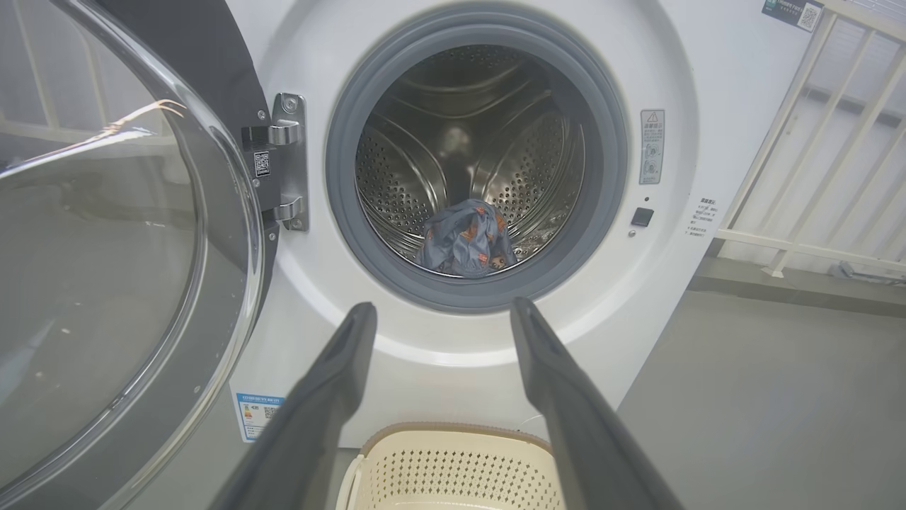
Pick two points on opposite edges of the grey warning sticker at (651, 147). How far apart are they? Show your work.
True span ≈ 7.8 cm
Edges: (650, 184), (653, 110)
Span in the image = √((653 − 650)² + (184 − 110)²) = 74 px
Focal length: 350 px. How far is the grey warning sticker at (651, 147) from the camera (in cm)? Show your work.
Distance from the camera = focal length × true span ÷ span in the image = 350 × 7.8 ÷ 74 = 36.9 cm
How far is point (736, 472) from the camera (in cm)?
60.4
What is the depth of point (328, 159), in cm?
33.8
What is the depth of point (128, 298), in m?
0.198
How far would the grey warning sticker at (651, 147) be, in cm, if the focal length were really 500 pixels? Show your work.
Distance from the camera = focal length × true span ÷ span in the image = 500 × 7.8 ÷ 74 = 52.7 cm
